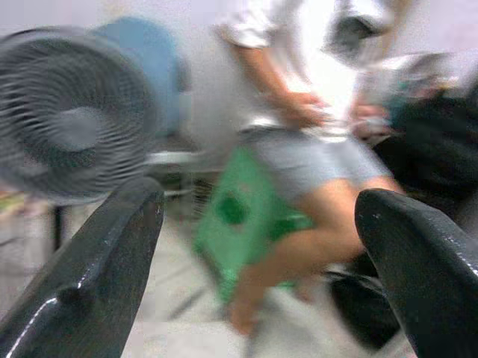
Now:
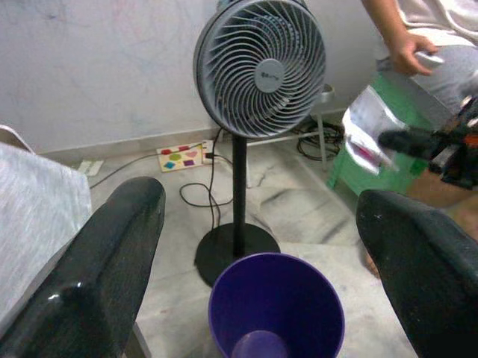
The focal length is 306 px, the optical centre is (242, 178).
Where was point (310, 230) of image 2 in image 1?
[162, 299]
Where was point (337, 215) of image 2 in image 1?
[193, 285]
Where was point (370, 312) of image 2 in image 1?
out of view
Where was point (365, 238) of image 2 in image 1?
on the gripper
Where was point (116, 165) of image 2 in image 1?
out of view
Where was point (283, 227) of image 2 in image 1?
hidden
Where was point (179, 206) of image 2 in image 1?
out of view
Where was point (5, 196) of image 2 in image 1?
out of view
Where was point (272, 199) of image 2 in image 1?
hidden
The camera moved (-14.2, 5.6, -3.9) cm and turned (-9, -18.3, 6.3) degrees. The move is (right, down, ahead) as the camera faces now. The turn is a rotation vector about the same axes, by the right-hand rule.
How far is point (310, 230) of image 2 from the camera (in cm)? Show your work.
Same point in image 1: (162, 299)
Lens distortion: small
Corrected for the turn = (162, 299) rotated by (9, 18.3, -6.3) degrees = (273, 246)
Parallax in x = 273 - 310 = -37 px
Pixels from centre = 273 - 242 = 31 px
Depth = (focal length * move right - pixels from centre * move ahead) / parallax = (306 * (-14.2) - 31 * (-3.9)) / (-37) = (-4345.2 - (-120.9)) / (-37) = -4224.3 / (-37) = 114.2 cm
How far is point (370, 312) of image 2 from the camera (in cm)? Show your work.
Same point in image 1: out of view, so can't triangulate
Estimated depth ~ 90.3 cm
